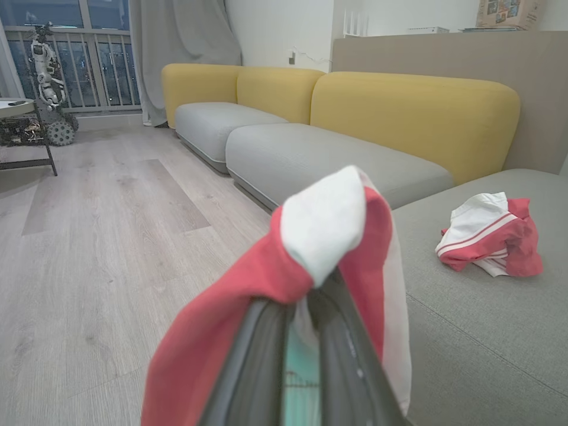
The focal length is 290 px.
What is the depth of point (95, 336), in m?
0.76
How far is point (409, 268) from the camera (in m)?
0.54
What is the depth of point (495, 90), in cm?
109.6
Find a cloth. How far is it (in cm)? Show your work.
Pixel: (489, 240)
Edge pixels: (488, 193), (489, 273)
Span in the image = sqrt((489 - 488)^2 + (273 - 193)^2) = 80 px
Real span: about 14.3 cm
Distance from the camera = focal length * real span / span in the image = 290 * 14.3 / 80 = 51.8 cm
